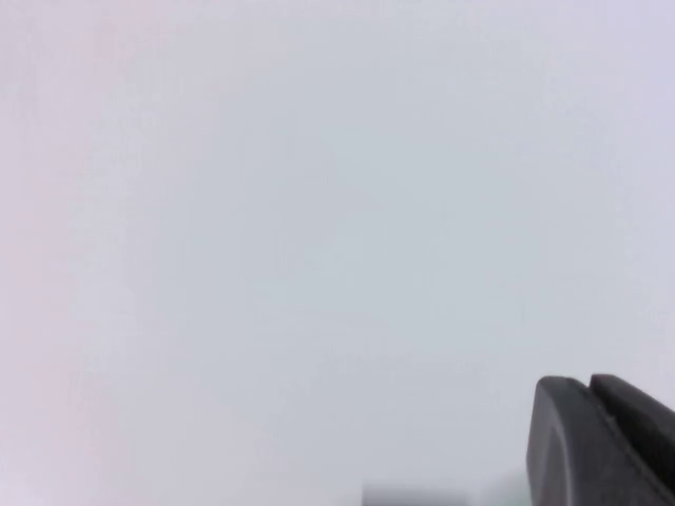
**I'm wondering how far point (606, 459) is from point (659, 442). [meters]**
Straight line: 0.011 meters.

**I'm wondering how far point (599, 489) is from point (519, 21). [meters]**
Straight line: 0.400 meters.

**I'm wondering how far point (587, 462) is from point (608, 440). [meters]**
Straight line: 0.007 meters.

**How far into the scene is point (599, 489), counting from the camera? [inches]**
About 3.0 inches.

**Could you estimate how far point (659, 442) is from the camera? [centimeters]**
About 8.8 centimeters.

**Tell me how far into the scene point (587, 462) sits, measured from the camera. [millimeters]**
The camera is 82 millimeters from point (587, 462).

